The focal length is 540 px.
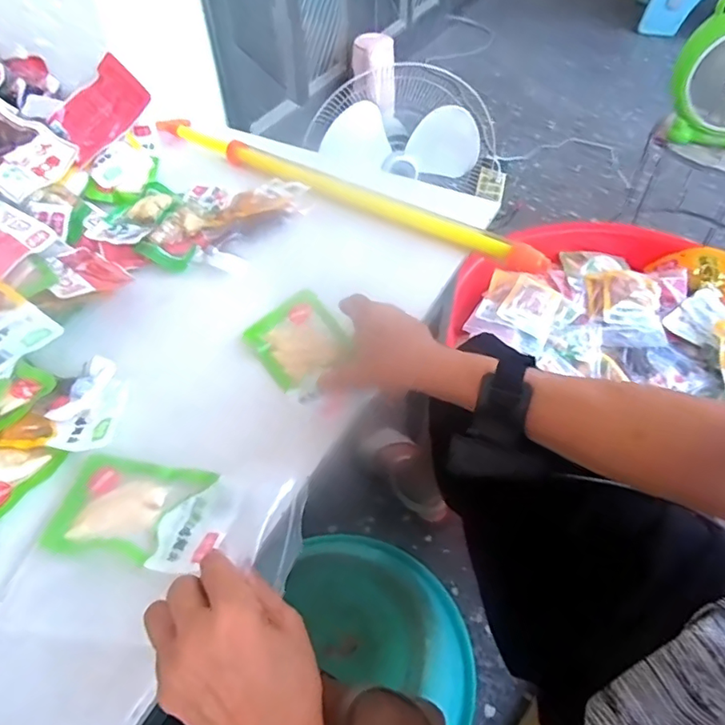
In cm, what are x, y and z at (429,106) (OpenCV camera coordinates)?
(14.0, -53.4, 111.8)

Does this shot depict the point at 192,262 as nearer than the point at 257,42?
Yes

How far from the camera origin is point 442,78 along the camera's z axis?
3.485 ft

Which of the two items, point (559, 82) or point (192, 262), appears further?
point (559, 82)

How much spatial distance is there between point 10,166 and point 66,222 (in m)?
0.093

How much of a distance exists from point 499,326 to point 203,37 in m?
0.948

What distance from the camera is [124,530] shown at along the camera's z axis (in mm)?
401

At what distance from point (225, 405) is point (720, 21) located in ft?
3.611

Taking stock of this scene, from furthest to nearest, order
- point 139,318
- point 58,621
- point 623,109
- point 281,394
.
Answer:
point 623,109, point 139,318, point 281,394, point 58,621

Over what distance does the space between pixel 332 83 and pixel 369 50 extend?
0.207m

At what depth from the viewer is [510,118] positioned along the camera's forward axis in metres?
1.760

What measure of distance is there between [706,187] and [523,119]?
1.972ft

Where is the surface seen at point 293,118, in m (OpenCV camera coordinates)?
(-0.205, -0.724, 1.586)

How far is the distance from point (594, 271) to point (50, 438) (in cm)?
95.9

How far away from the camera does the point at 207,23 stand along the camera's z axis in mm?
1208

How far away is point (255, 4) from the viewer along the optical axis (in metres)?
1.347

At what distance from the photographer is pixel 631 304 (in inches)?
38.06

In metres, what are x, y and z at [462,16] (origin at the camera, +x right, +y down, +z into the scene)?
(0.433, -1.504, 2.326)

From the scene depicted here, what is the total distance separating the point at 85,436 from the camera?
46.0 cm

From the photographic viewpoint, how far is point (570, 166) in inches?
62.17

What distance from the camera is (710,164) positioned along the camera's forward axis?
1.070m

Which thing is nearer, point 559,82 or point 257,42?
point 257,42

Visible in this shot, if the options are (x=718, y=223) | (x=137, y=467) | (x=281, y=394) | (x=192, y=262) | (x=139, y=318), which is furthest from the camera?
(x=718, y=223)
